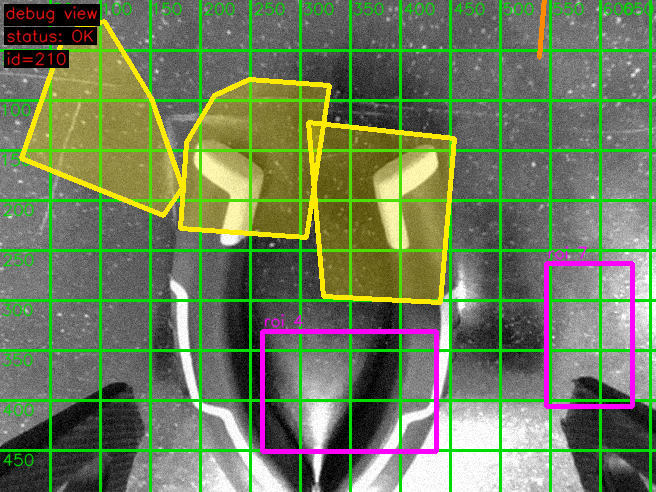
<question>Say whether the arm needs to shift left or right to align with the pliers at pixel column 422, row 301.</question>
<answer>right</answer>
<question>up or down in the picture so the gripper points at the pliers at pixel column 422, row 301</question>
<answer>up</answer>
